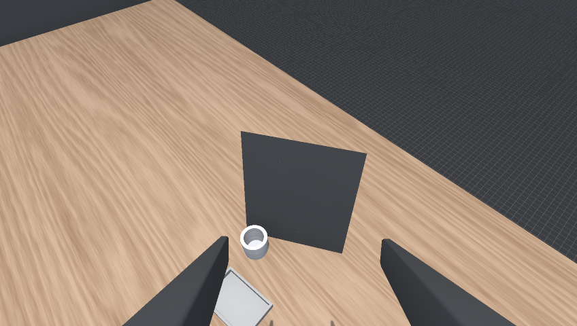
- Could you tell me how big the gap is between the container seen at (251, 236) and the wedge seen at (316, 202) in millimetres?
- 7 millimetres
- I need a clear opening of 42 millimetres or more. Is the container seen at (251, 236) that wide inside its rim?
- no
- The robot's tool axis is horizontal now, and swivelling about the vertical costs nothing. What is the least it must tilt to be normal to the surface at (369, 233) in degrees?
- 90 deg
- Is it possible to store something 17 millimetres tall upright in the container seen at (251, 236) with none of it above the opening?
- yes
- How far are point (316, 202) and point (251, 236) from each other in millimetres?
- 122 millimetres
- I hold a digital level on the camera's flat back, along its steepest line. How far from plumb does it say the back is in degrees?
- 50 deg
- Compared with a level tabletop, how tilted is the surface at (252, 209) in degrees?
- 79 deg
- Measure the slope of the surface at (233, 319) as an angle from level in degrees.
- 0 deg
